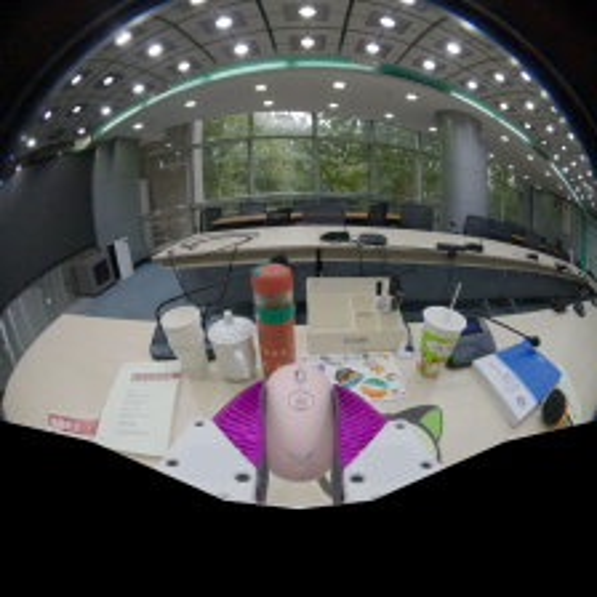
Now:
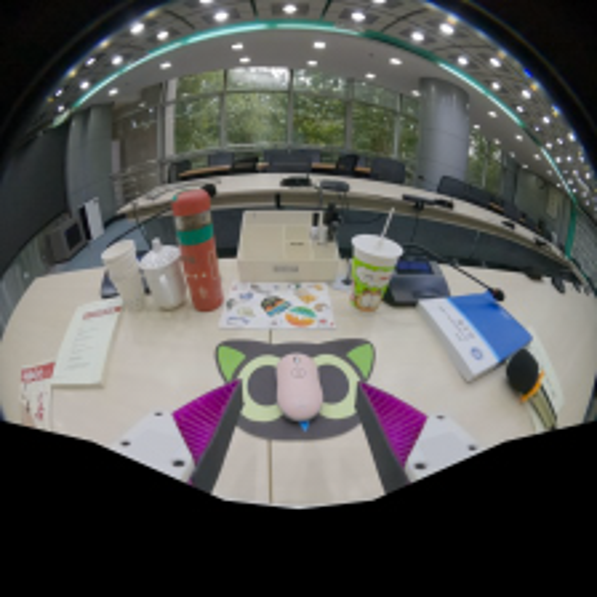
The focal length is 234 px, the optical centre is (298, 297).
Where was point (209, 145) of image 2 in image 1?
[236, 191]
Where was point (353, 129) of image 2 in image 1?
[376, 173]
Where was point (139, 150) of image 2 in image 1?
[168, 193]
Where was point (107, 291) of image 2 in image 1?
[159, 351]
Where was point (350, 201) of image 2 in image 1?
[388, 254]
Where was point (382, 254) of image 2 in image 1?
[451, 328]
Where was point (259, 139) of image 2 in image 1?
[285, 186]
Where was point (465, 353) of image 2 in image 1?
[512, 402]
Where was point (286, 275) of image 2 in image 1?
[355, 346]
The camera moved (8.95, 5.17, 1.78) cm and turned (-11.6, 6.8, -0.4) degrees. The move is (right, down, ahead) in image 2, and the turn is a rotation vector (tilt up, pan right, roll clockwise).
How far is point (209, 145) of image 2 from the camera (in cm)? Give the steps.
Match in image 1: (236, 191)
Lens distortion: too large to triangulate
Estimated depth: about 388.4 cm
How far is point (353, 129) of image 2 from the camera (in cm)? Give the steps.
Match in image 1: (376, 173)
Lens distortion: too large to triangulate
Estimated depth: about 413.2 cm
